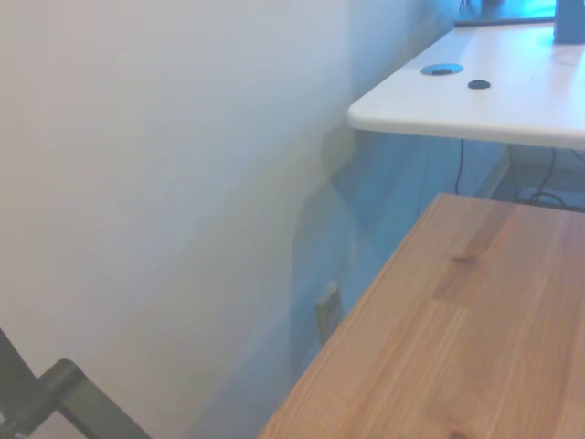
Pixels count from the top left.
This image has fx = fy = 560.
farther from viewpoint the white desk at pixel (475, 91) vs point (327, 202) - Point (327, 202).
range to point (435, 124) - 30.8 inches.
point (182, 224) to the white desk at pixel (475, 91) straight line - 19.2 inches.
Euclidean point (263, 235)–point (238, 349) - 7.2 inches.
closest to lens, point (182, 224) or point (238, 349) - Point (182, 224).
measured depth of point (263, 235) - 34.4 inches.
